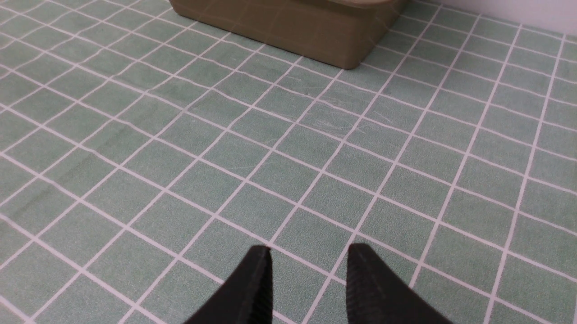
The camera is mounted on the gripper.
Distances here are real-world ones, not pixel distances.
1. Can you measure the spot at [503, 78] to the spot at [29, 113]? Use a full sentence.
Between the spot at [503, 78] and the spot at [29, 113], the distance is 490 millimeters.
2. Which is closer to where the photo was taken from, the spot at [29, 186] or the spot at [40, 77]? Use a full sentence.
Of the two, the spot at [29, 186] and the spot at [40, 77], the one nearest the camera is the spot at [29, 186].
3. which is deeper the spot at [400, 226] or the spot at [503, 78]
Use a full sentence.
Of the pair the spot at [400, 226] and the spot at [503, 78], the one farther out is the spot at [503, 78].
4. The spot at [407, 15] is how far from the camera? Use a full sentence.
The camera is separated from the spot at [407, 15] by 532 millimeters.
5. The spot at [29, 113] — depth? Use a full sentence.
Looking through the camera, the spot at [29, 113] is about 410 millimeters away.
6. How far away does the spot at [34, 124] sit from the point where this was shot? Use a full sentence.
Relative to the camera, the spot at [34, 124] sits at a depth of 398 millimeters.
